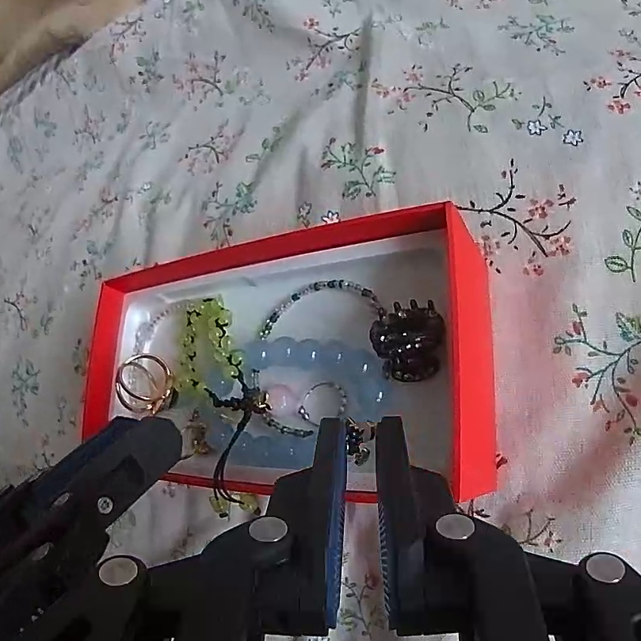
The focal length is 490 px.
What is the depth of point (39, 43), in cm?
43.6
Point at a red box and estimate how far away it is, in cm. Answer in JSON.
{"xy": [397, 237], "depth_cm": 17.2}
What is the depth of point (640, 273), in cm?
17.3
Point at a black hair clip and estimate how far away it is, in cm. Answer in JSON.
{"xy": [406, 341], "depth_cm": 15.4}
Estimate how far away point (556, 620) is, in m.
0.065
